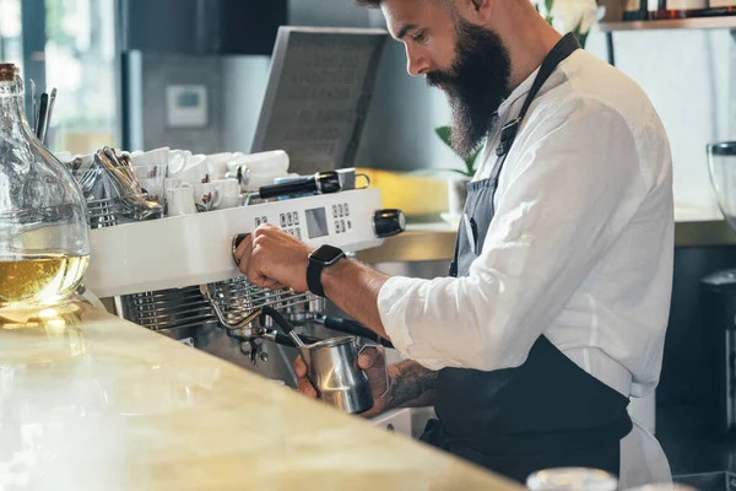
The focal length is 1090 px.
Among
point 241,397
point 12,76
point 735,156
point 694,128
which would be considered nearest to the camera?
point 241,397

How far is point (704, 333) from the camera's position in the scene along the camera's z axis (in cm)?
305

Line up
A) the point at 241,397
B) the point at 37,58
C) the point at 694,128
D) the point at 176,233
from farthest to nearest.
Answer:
the point at 37,58
the point at 694,128
the point at 176,233
the point at 241,397

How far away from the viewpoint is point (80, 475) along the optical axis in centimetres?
70

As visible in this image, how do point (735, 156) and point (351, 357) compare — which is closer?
point (351, 357)

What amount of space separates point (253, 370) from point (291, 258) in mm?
257

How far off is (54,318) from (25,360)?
28cm

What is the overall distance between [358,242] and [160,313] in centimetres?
40

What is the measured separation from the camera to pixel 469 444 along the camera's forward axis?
5.68 ft

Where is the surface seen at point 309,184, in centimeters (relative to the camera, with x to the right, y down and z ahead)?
(-10, -10, 188)

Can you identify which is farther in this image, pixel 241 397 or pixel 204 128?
pixel 204 128

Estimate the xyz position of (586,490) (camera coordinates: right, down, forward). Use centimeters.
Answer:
(10, 11, 49)

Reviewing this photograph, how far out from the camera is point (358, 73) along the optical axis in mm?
3217

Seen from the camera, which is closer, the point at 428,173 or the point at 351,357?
the point at 351,357

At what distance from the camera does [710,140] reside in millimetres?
3316

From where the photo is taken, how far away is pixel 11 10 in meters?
4.07

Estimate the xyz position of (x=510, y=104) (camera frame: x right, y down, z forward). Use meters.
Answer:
(0.24, -0.24, 1.85)

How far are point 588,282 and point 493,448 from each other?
1.00ft

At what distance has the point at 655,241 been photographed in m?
1.65

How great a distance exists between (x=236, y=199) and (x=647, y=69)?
6.49ft

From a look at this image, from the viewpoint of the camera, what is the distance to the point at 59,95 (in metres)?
4.12

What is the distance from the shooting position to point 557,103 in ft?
5.24

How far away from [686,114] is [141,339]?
251cm
